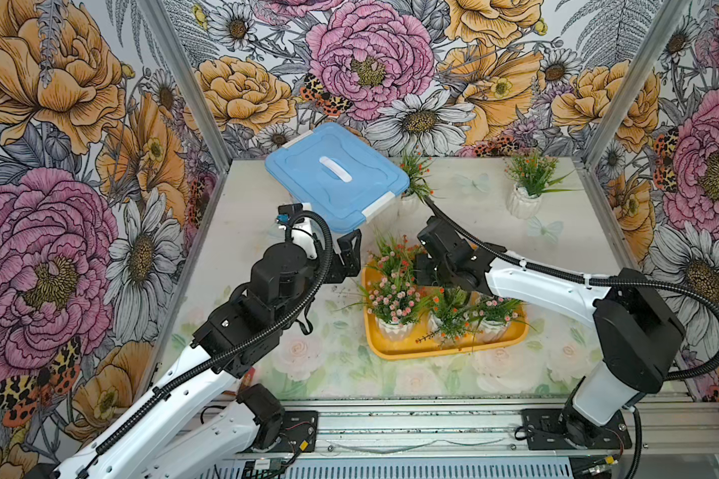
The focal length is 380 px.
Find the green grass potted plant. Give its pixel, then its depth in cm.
(531, 171), 104.8 cm
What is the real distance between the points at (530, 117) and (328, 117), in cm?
61.4
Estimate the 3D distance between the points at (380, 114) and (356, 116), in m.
0.074
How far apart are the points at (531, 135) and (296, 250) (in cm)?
94.0
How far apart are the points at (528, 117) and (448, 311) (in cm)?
68.5
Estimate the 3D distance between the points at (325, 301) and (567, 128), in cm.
89.4
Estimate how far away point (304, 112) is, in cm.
115.7
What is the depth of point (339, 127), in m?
1.071
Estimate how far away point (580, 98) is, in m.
1.110
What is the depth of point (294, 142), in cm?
103.4
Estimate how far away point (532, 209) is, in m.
1.068
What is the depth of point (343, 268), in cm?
62.5
